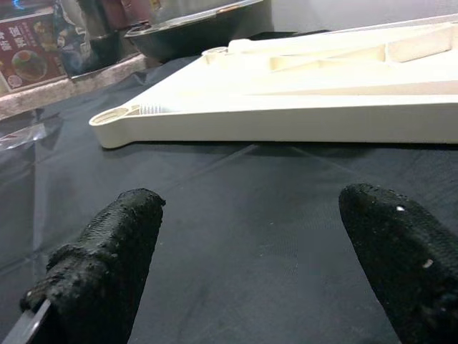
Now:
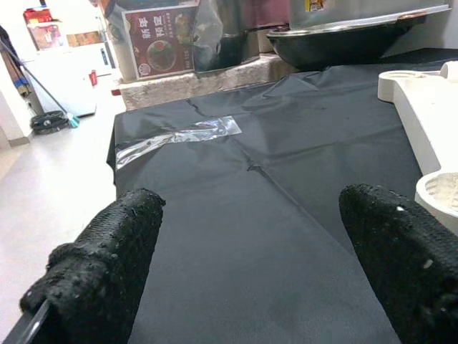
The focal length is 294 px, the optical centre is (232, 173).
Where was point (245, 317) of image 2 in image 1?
out of view
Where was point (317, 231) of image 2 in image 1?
[24, 208]
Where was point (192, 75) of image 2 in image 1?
[67, 81]
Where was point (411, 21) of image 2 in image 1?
[232, 13]
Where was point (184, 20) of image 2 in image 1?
[45, 28]
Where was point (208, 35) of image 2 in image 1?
[72, 40]
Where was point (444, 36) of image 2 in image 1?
[273, 22]
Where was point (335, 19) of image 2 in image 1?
[173, 16]
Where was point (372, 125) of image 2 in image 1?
hidden
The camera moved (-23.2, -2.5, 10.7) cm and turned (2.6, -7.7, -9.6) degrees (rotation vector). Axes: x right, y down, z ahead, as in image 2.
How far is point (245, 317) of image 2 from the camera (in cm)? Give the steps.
Same point in image 1: out of view, so can't triangulate
Estimated depth ≈ 15.8 cm
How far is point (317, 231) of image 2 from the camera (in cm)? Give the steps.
Same point in image 1: (24, 208)
Lens distortion: small
With the camera's turn undone = (24, 208) rotated by (-2.6, 7.7, 9.6) degrees = (74, 189)
Disparity in x = 74 − 317 = -243 px
Pixels from centre = 74 − 232 = -158 px
Depth = (focal length × move right − pixels from centre × move ahead) ÷ disparity = (294 × (-23.2) − (-158) × 10.7) ÷ (-243) = (-6820.8 − (-1690.6)) ÷ (-243) = -5130.2 ÷ (-243) = 21.1 cm
